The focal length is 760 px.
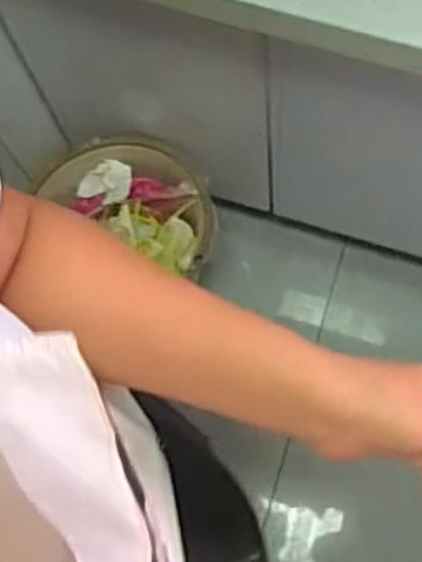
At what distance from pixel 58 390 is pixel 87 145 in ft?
3.198

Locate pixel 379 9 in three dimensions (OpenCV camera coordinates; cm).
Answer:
(16.6, -26.8, 71.1)

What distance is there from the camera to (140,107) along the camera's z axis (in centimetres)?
125.3

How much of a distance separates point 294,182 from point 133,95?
301 millimetres

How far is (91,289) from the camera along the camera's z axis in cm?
41.2

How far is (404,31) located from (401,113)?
0.191 m

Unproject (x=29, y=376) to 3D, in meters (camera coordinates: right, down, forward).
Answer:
(-0.066, 0.033, 0.305)

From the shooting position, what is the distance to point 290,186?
1.225 metres

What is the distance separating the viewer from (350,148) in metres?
1.053

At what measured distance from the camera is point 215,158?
51.48 inches

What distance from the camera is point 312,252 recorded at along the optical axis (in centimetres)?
144.4

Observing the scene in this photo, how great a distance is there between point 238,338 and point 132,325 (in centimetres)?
5.5

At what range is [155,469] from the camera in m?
0.451

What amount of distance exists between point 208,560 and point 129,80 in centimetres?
87.9

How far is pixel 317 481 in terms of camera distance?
145.2cm

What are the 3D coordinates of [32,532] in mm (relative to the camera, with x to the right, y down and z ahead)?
(-57, 80, 279)

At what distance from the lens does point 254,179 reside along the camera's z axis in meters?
1.330

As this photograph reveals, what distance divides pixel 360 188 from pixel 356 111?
0.289m
